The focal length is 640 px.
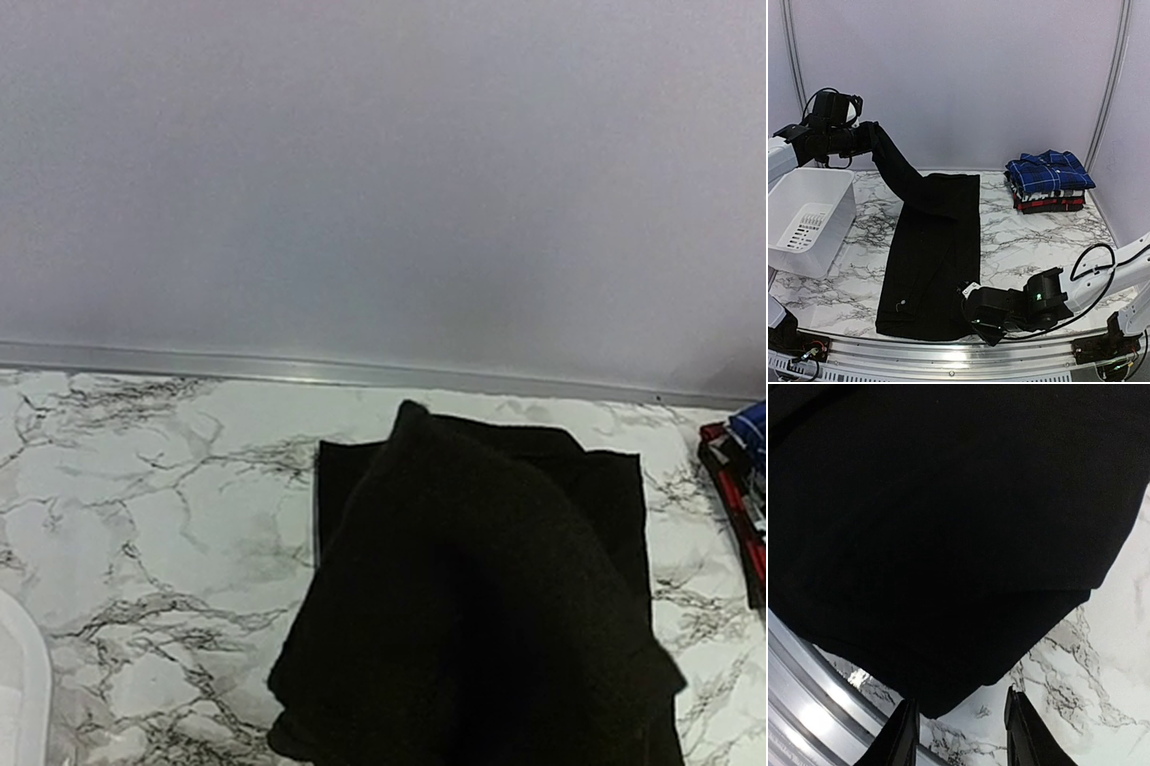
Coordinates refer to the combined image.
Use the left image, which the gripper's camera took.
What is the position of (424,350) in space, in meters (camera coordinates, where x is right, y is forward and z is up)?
(0.036, 0.555, 0.028)

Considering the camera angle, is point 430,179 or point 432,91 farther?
point 430,179

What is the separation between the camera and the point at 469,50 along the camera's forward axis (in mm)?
335

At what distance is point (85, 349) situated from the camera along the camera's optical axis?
49.3 centimetres

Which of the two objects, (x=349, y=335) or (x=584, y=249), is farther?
(x=349, y=335)

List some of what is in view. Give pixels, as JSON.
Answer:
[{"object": "shirt", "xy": [478, 666]}]

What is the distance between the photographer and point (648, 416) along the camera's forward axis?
1.972 feet

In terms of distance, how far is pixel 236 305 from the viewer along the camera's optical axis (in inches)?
19.27

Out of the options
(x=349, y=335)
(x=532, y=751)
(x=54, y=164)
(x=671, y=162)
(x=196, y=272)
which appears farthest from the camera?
(x=349, y=335)

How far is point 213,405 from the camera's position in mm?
491

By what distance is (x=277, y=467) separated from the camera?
471 mm

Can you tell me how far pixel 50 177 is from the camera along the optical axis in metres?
0.373

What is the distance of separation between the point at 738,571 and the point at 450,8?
0.522m

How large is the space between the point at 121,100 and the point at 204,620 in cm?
32.9

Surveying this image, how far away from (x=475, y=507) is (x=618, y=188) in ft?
1.345

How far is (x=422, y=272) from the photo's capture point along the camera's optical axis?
0.480m

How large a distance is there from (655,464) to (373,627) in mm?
549

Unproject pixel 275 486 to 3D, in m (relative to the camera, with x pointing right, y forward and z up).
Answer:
(-0.080, 0.460, -0.075)
